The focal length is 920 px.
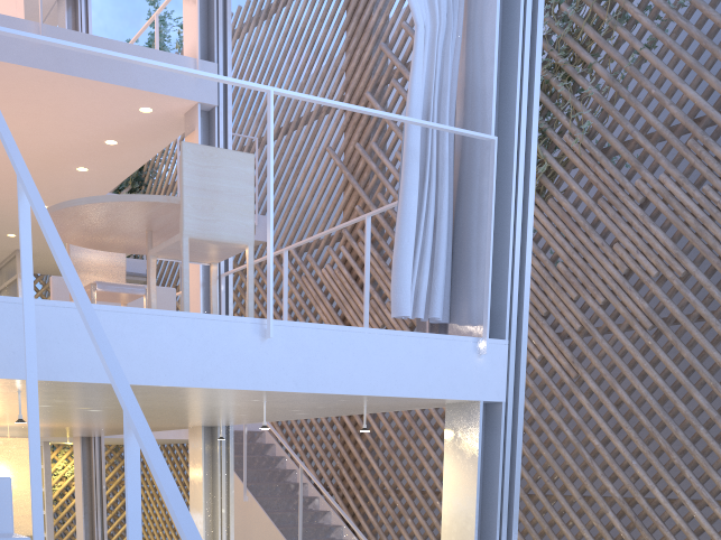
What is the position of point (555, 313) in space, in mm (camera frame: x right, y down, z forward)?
(929, 216, 4753)

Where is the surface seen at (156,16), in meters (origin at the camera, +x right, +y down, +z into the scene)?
(-1.00, -1.14, 5.15)

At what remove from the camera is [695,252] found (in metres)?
5.83

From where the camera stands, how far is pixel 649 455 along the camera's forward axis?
420 cm

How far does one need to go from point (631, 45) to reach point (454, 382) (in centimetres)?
260

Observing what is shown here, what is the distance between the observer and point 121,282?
10.6 feet

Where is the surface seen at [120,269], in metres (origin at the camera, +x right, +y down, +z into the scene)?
(-0.80, -0.01, 3.24)

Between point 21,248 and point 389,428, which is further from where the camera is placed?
point 389,428

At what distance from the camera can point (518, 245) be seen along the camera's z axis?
9.02ft

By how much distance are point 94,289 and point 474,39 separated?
1.26 metres

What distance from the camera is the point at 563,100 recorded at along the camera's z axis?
500 centimetres

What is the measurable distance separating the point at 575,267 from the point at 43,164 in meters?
2.69

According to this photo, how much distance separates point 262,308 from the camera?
670cm

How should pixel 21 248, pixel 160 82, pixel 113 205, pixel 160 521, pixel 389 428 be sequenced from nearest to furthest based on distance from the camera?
pixel 21 248 < pixel 113 205 < pixel 160 82 < pixel 389 428 < pixel 160 521

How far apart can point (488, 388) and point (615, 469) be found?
6.44 feet

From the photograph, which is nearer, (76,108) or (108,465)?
(76,108)

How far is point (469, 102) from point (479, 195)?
0.82ft

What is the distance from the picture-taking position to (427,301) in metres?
2.74

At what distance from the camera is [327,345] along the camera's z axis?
2.37 m

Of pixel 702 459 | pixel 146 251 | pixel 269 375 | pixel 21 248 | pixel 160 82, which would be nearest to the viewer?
pixel 21 248

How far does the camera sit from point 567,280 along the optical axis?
15.6 ft

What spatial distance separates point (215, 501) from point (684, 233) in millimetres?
2278

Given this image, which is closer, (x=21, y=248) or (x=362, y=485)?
(x=21, y=248)
